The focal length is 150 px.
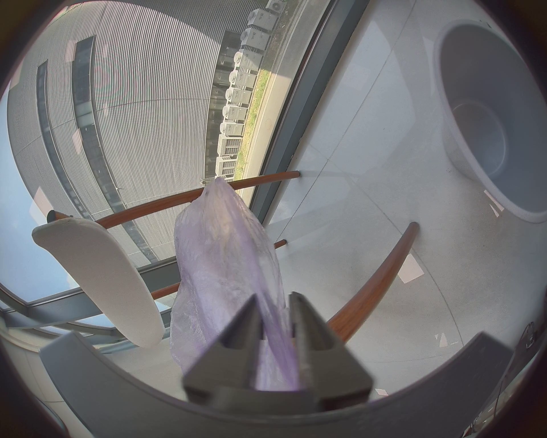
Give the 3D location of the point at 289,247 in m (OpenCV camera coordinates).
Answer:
(0.078, 0.137, 0.711)

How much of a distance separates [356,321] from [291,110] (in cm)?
55.0

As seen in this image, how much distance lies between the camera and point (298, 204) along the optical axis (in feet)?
1.942

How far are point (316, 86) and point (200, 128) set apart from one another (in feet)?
1.228

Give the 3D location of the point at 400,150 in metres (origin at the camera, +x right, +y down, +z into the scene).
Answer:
(0.302, -0.163, 0.266)

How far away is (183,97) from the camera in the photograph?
285 millimetres

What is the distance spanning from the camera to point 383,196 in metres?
0.333

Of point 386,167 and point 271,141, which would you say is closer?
point 386,167

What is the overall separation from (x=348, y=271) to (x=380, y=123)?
469 millimetres

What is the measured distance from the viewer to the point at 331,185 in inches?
17.79

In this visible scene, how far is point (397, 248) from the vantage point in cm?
20.8

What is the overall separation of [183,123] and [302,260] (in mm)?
694

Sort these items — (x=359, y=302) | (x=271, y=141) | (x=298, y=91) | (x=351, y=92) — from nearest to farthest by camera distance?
(x=359, y=302)
(x=351, y=92)
(x=298, y=91)
(x=271, y=141)

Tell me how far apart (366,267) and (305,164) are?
1.332ft

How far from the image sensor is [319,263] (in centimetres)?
57.7

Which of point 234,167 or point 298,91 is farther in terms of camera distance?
point 234,167

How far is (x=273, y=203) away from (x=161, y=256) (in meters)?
0.689

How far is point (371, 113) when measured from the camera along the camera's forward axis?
287 millimetres

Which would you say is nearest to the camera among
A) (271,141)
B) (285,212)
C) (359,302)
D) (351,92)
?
(359,302)

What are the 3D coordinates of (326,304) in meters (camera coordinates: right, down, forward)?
(0.240, 0.385, 0.599)

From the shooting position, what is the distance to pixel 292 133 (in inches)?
17.83

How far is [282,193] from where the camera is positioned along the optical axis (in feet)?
2.125

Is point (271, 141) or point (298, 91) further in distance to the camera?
point (271, 141)
